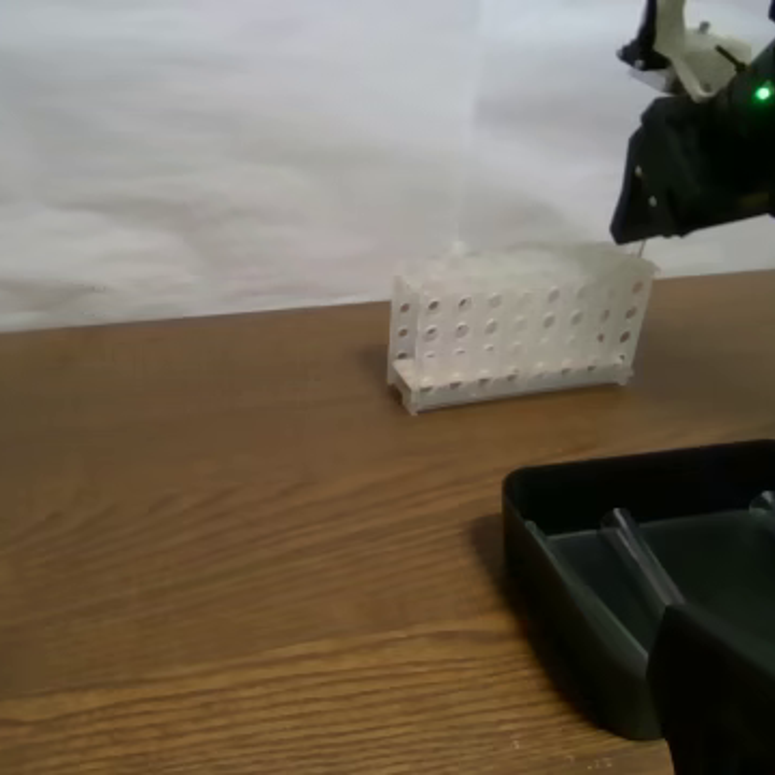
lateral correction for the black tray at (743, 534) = Right
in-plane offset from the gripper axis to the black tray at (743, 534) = Right by 22 centimetres, then down by 16 centimetres
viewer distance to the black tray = 38 centimetres
